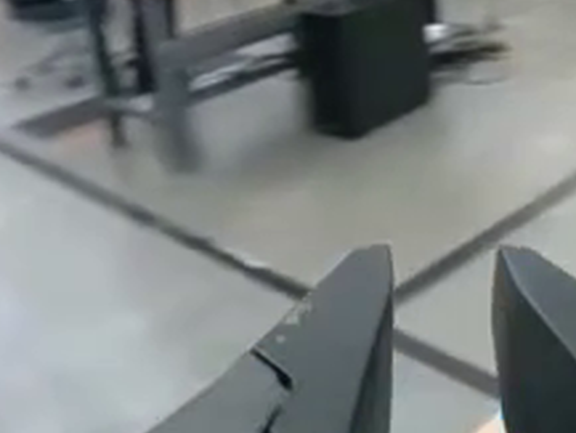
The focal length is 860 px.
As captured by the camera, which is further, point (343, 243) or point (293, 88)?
point (293, 88)

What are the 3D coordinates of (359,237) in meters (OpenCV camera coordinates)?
(0.255, 0.069, 3.013)

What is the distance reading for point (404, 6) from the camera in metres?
3.751

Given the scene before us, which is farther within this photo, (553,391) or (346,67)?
(346,67)

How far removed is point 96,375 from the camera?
256.0 centimetres

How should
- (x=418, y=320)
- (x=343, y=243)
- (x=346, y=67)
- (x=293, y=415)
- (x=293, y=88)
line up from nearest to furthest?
1. (x=293, y=415)
2. (x=418, y=320)
3. (x=343, y=243)
4. (x=346, y=67)
5. (x=293, y=88)

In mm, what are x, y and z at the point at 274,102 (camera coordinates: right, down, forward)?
(-62, -602, 4502)

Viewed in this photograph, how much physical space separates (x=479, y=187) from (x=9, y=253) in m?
1.796

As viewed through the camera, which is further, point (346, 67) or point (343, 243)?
point (346, 67)

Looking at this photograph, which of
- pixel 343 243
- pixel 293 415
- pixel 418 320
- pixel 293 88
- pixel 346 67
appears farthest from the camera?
pixel 293 88

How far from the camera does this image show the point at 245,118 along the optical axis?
4.365 metres

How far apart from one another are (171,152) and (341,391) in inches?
155.13

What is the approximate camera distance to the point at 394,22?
3.750 meters

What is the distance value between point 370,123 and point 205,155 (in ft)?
2.532

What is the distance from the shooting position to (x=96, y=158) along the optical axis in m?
4.203

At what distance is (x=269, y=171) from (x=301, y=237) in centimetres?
65.6

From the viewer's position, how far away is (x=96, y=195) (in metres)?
3.794

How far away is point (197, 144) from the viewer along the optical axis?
4.129 metres

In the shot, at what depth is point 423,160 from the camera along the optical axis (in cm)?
351.0

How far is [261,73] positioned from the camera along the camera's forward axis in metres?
4.098

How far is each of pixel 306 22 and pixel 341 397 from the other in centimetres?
382.3

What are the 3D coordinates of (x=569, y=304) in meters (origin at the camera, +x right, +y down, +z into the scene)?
(0.028, 0.009, 0.086)

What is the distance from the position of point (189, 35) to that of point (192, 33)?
0.062ft
